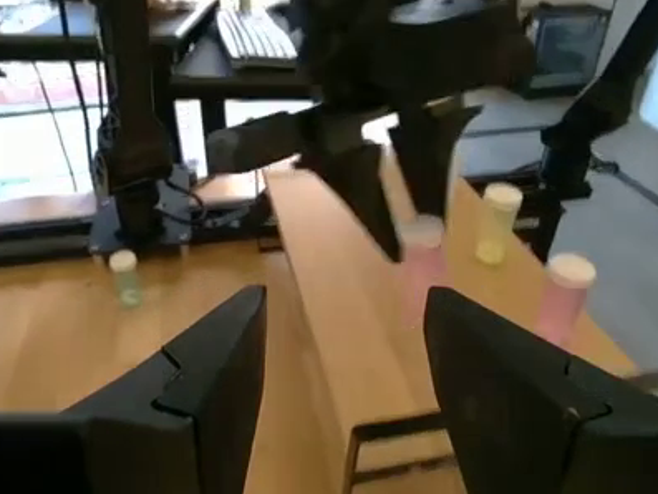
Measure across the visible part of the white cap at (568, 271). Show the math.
Actual span ~ 2.7 cm
Endpoints: (549, 271), (595, 271)
Span in the image = 595 - 549 = 46 px
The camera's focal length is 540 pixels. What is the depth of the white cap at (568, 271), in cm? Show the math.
Distance = focal length * actual span / span in the image = 540 * 2.7 / 46 = 31.7 cm
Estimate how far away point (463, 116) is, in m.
0.286
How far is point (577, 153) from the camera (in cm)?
75.5
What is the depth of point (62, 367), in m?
0.534
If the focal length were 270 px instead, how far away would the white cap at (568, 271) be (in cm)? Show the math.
Distance = focal length * actual span / span in the image = 270 * 2.7 / 46 = 15.8 cm
